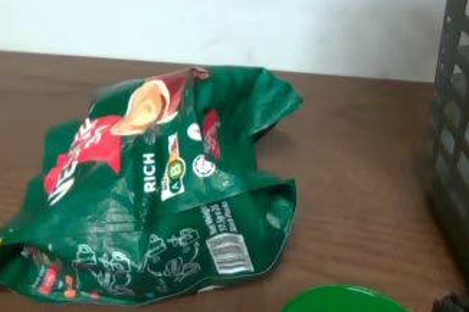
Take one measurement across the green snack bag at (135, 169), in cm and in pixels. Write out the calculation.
True size ≈ 16.1 cm
Opposite edges: (131, 304), (138, 80)
Size in the image = √((138 − 131)² + (304 − 80)²) = 224 px
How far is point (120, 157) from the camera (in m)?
0.29
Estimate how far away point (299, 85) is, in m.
0.58
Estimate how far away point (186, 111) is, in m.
0.30
